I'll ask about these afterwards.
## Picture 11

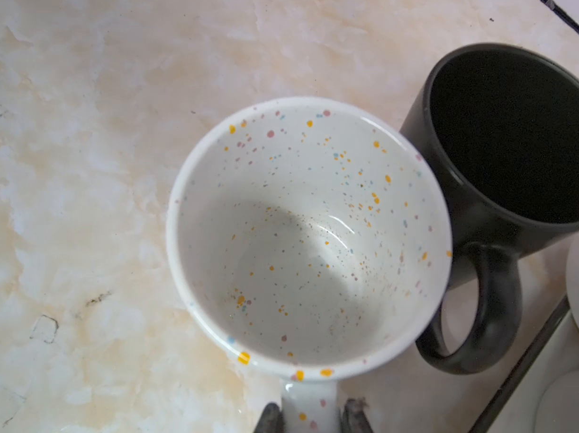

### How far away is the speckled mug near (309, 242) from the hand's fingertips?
4.2 in

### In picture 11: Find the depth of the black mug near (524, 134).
6.0 in

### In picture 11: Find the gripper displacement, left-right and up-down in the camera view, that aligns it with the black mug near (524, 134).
4.1 in to the right, 2.4 in up

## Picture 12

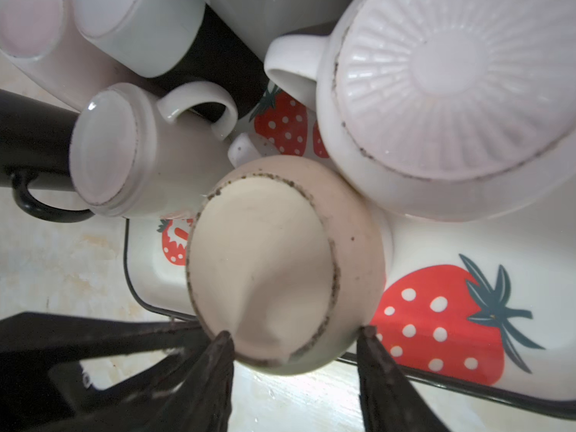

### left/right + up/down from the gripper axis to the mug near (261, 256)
0.4 in to the left, 1.0 in up

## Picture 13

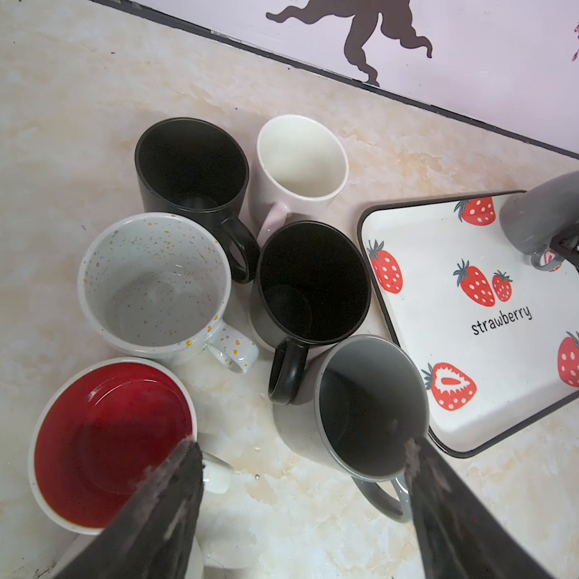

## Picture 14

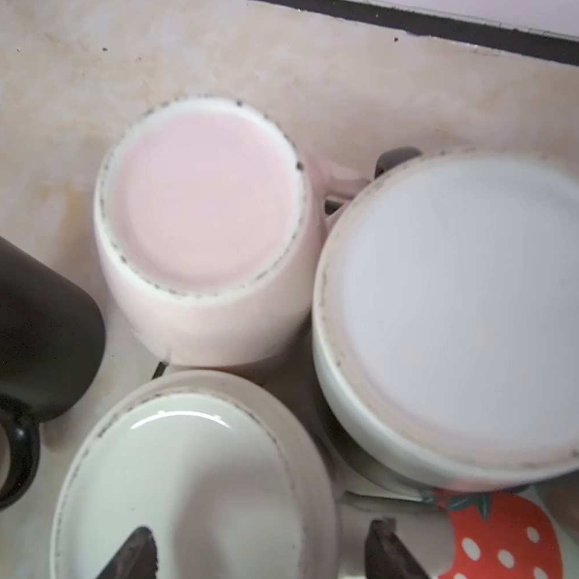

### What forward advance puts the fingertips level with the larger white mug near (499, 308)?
0.3 in

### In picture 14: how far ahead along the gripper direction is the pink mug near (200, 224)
1.2 in

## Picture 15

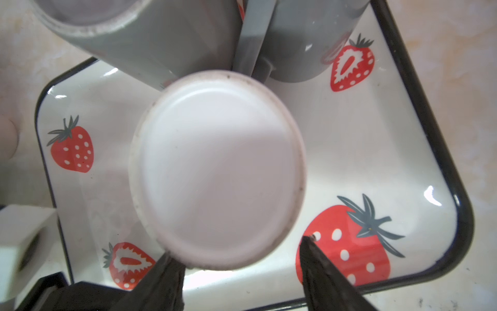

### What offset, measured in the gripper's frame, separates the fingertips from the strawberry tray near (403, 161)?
5.1 in to the right, 0.6 in up, 2.2 in forward

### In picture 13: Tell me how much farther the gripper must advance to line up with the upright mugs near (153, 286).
7.5 in

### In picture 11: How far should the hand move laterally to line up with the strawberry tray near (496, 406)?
3.7 in to the right

